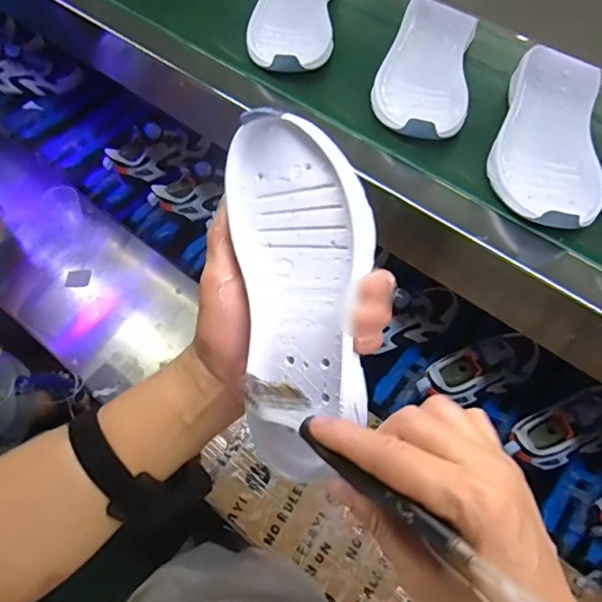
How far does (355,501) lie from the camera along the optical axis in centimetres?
25.1

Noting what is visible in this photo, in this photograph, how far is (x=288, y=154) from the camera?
0.293m

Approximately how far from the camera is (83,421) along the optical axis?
34.5 cm

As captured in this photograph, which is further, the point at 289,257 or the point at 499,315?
the point at 499,315

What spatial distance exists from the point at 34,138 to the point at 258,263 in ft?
2.954

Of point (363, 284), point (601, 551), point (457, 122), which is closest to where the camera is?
point (363, 284)

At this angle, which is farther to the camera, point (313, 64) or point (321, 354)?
point (313, 64)

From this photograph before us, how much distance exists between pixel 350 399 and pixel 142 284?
0.608 m

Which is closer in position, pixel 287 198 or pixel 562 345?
pixel 287 198

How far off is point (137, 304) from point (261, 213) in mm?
558

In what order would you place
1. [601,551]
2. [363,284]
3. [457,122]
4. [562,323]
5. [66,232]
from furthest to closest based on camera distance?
[66,232] > [562,323] > [601,551] > [457,122] > [363,284]

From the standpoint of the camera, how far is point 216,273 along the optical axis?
32.1 cm

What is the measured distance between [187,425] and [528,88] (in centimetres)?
40.1

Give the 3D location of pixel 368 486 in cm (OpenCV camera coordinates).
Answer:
(3.3, 9.0, 24.4)

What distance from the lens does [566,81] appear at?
0.440m

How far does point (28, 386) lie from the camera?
61.4 cm

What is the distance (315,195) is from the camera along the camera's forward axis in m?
0.296

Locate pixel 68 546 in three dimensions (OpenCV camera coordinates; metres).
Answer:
(-0.146, 0.155, 0.315)

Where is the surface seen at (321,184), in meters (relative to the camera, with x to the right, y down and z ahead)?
(0.012, -0.068, 0.292)

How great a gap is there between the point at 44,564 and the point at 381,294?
26.7 centimetres

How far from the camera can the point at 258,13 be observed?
0.500 meters

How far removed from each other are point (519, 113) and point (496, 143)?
37 millimetres

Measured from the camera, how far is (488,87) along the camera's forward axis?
0.480 m
